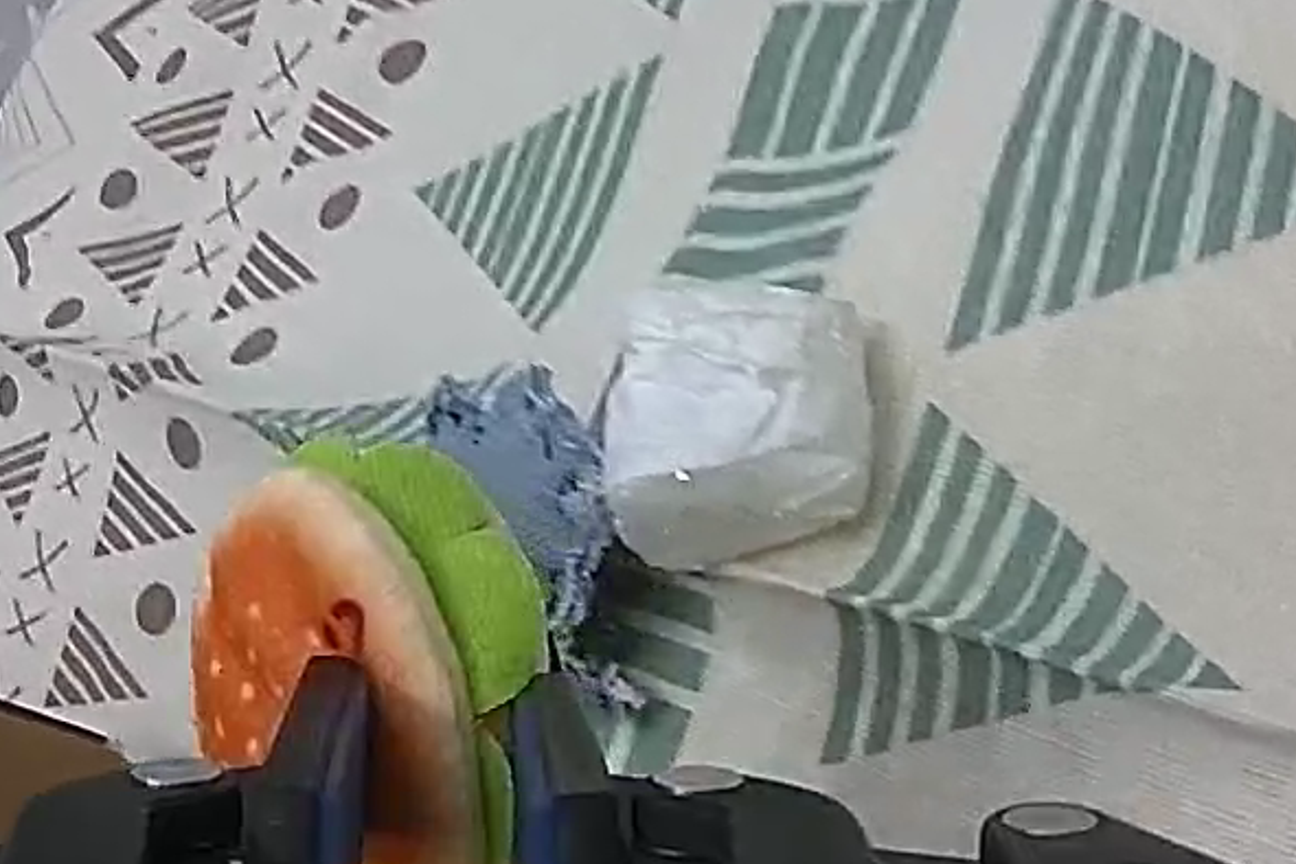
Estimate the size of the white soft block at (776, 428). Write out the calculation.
True size ≈ 4.6 cm
Opposite edges: (595, 428), (878, 428)
Apparent size = 878 - 595 = 283 px
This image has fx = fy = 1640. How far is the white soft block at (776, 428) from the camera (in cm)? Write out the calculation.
Depth = focal length * true size / apparent size = 1640 * 4.6 / 283 = 26.7 cm
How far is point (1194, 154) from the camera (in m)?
0.24
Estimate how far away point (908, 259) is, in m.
0.28
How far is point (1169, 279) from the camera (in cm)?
23.8
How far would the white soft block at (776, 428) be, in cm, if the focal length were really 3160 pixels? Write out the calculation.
Depth = focal length * true size / apparent size = 3160 * 4.6 / 283 = 51.4 cm
